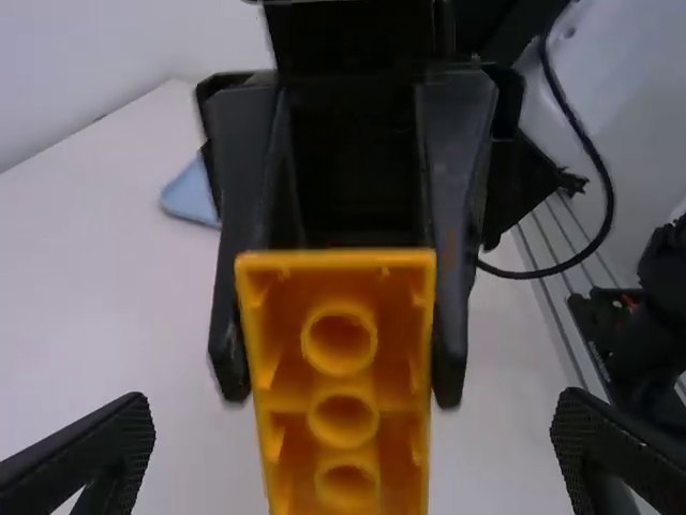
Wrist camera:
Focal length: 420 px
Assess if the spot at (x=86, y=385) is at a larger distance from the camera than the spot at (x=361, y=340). Yep
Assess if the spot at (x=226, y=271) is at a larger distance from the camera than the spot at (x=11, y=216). Nope
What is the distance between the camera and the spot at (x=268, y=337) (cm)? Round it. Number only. 7
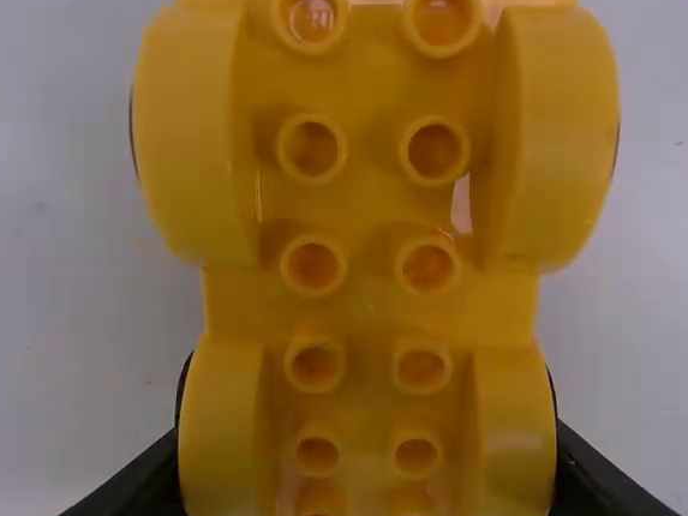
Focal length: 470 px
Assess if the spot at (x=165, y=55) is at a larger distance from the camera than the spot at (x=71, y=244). Nope
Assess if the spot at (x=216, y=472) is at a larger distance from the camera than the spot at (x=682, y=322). Nope
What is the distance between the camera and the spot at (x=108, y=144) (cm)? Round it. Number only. 9
